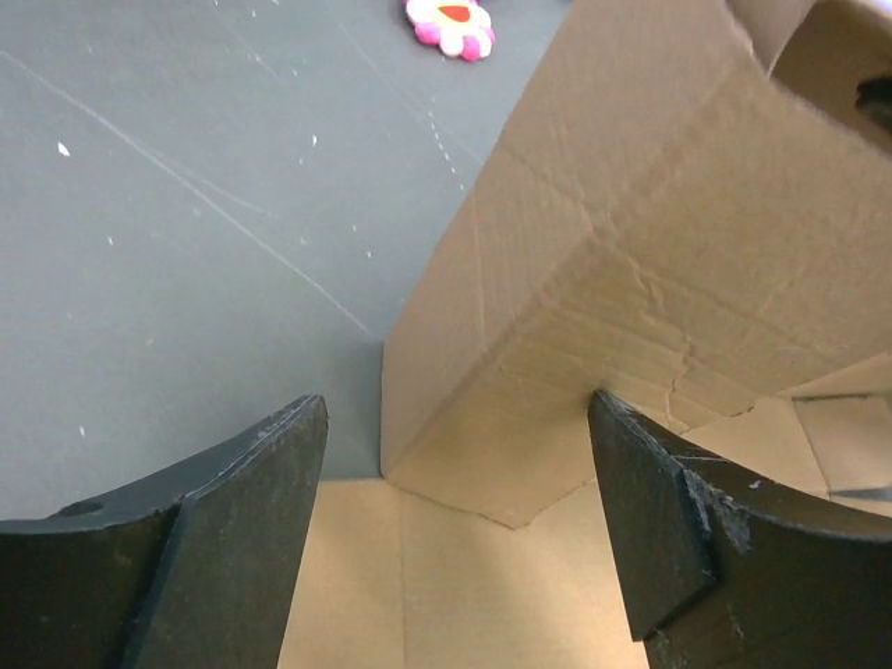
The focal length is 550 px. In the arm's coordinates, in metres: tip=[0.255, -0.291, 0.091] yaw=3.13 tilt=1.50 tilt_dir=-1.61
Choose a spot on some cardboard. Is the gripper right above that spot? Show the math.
Cardboard: pixel (666, 237)
Where the gripper would land: (456, 405)
Offset right in the picture ≈ 0.013 m
Offset up in the picture ≈ 0.001 m
Picture right, in the arm's axes = (cos(yaw), sin(yaw)) = (cos(3.13), sin(3.13)) = (-1.000, 0.012)
Picture up, in the arm's axes = (-sin(yaw), cos(yaw)) = (-0.012, -1.000)
Move = offset right · picture right + offset up · picture up = 0.013 · (-1.000, 0.012) + 0.001 · (-0.012, -1.000) = (-0.013, -0.001) m
Target = tip + move = (0.255, -0.291) + (-0.013, -0.001) = (0.242, -0.292) m
Length of the move = √((-0.013)² + (-0.001)²) = 0.013 m
Lined up (within 0.02 m)? 0.013 < 0.02, so yes
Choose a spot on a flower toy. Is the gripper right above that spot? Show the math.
Flower toy: pixel (456, 27)
Where the gripper would land: (456, 405)
Offset right in the picture ≈ 0.017 m
Offset up in the picture ≈ 0.325 m
Picture right, in the arm's axes = (cos(yaw), sin(yaw)) = (cos(3.13), sin(3.13)) = (-1.000, 0.012)
Picture up, in the arm's axes = (-sin(yaw), cos(yaw)) = (-0.012, -1.000)
Move = offset right · picture right + offset up · picture up = 0.017 · (-1.000, 0.012) + 0.325 · (-0.012, -1.000) = (-0.021, -0.325) m
Target = tip + move = (0.255, -0.291) + (-0.021, -0.325) = (0.234, -0.616) m
Length of the move = √((-0.021)² + (-0.325)²) = 0.326 m
Lined up (within 0.02 m)? 0.326 ≥ 0.02, so no
